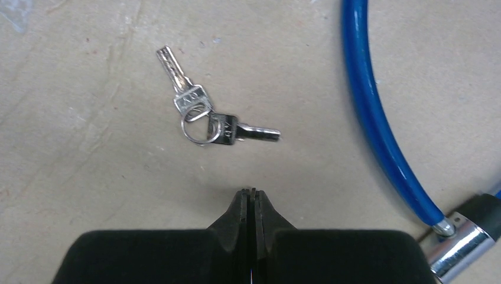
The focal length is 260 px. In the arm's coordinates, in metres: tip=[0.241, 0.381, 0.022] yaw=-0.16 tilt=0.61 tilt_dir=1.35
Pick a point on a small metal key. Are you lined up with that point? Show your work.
Small metal key: at (235, 130)
Where the gripper would land if it went straight down: (251, 186)
Error right in the picture ≈ -0.010 m
Error up in the picture ≈ 0.035 m
Picture right, in the arm's axes = (cos(yaw), sin(yaw)) = (cos(-0.16), sin(-0.16)) = (0.987, -0.159)
Picture up, in the arm's axes = (-sin(yaw), cos(yaw)) = (0.159, 0.987)
Move = error right × picture right + error up × picture up = -0.010 × (0.987, -0.159) + 0.035 × (0.159, 0.987) = (-0.004, 0.036) m
New position = tip + move = (0.241, 0.381) + (-0.004, 0.036) = (0.237, 0.417) m
Distance to move = √((-0.004)² + 0.036²) = 0.036 m
Lined up (within 0.02 m)? 0.036 ≥ 0.02, so no
